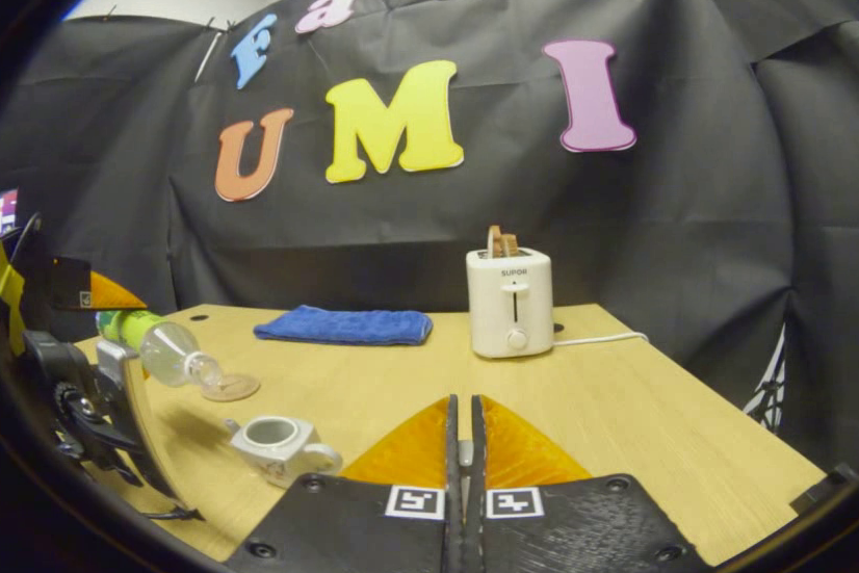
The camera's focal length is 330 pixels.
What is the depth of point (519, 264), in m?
0.459
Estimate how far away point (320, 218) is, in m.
0.759
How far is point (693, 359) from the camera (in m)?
0.578
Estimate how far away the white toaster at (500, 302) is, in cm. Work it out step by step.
Real span ≈ 12.2 cm
Opposite edges: (469, 304), (552, 300)
Span in the image = √((552 − 469)² + (304 − 300)²) = 83 px
Depth = focal length × real span ÷ span in the image = 330 × 12.2 ÷ 83 = 48.5 cm
